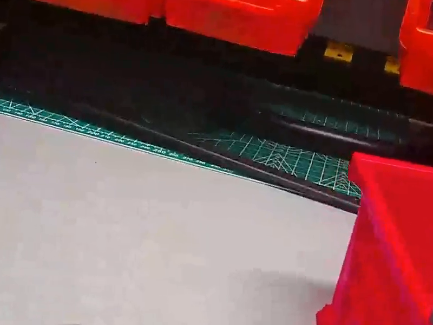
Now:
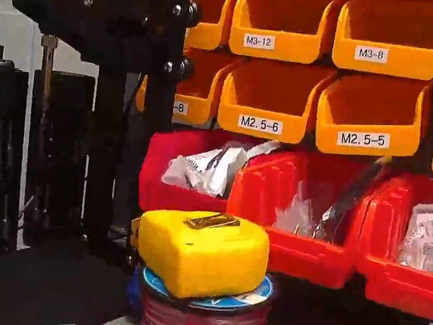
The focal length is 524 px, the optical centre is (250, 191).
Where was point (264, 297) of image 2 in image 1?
out of view
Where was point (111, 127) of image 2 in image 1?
out of view
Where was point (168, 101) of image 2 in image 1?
out of view
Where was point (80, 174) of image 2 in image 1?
out of view
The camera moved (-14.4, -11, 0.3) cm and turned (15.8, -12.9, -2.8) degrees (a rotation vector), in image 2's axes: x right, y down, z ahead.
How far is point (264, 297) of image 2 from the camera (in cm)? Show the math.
Same point in image 1: out of view, so can't triangulate
Depth ≈ 34.9 cm
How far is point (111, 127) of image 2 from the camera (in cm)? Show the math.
Same point in image 1: out of view, so can't triangulate
Depth ≈ 52.3 cm
